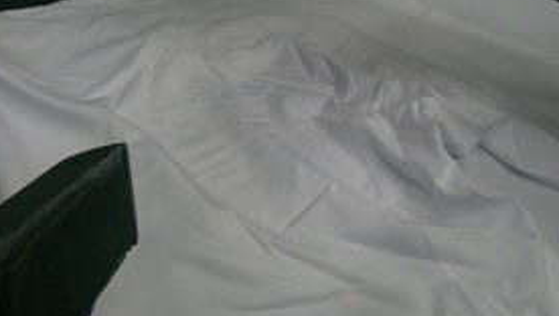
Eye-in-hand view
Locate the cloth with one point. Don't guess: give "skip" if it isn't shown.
(306, 181)
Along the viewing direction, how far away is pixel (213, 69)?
0.275 m
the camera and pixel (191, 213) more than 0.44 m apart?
No
